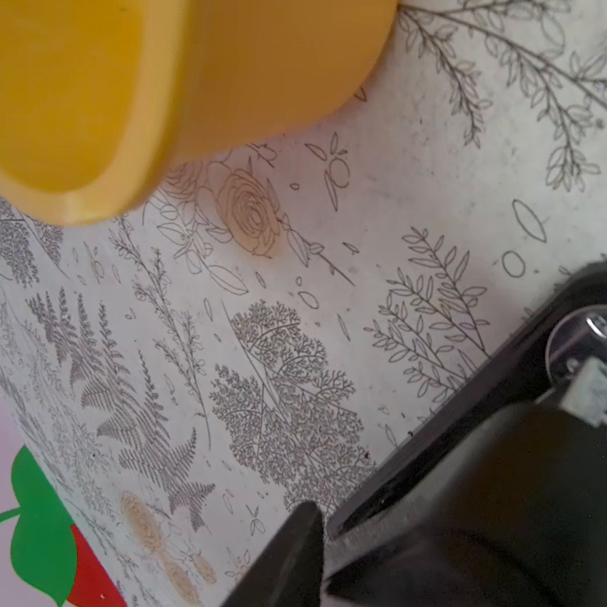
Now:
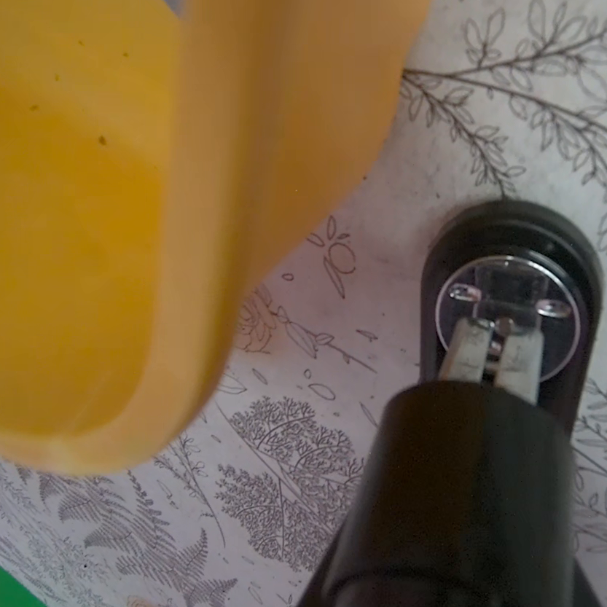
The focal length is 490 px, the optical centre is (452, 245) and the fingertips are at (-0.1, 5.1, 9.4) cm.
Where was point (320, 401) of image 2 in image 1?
[306, 309]
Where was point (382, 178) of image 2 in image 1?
[378, 102]
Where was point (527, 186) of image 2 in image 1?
[493, 118]
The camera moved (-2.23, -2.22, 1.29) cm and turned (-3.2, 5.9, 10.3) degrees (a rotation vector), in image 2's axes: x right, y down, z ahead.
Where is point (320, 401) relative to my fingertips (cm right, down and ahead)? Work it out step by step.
Match in image 1: (306, 309)
Lens distortion: small
Corrected for the turn = (306, 309) rotated by (3.2, -5.9, -10.3) degrees = (263, 314)
Shift in y = 314 − 401 = -87 px
Pixels from centre = 314 − 245 = 69 px
Depth = (focal length × move down − pixels from centre × move ahead) ÷ shift = (490 × (-2.22) − 69 × 1.29) ÷ (-87) = (-1087.8 − 89.01) ÷ (-87) = -1176.81 ÷ (-87) = 13.5 cm
Right of the camera ≈ -3.6 cm
Down from the camera ≈ 4.0 cm
From the fingertips = (right, down, depth) − fingertips = (-3.6, 4.0, 13.5) − (-0.1, 5.1, 9.4) = (-3.5, -1.1, 4.1) cm
Would closing now pinch that exact spot? no
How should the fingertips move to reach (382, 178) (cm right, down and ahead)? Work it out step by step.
Match in image 1: (378, 102)
Lens distortion: small
Corrected for the turn = (378, 102) rotated by (3.2, -5.9, -10.3) degrees = (296, 89)
Shift in y = 89 − 178 = -89 px
Pixels from centre = 89 − 245 = -156 px
Depth = (focal length × move down − pixels from centre × move ahead) ÷ shift = (490 × (-2.22) − (-156) × 1.29) ÷ (-89) = (-1087.8 − (-201.24)) ÷ (-89) = -886.56 ÷ (-89) = 10.0 cm
Right of the camera = (x − centre x) × depth ÷ focal length = (382 − 452) × 10.0 ÷ 490 = -1.4 cm
Down from the camera = (y − centre y) × depth ÷ focal length = (178 − 245) × 10.0 ÷ 490 = -1.4 cm
From the fingertips = (right, down, depth) − fingertips = (-1.4, -1.4, 10.0) − (-0.1, 5.1, 9.4) = (-1.3, -6.5, 0.6) cm
Would closing now pinch that exact spot? no
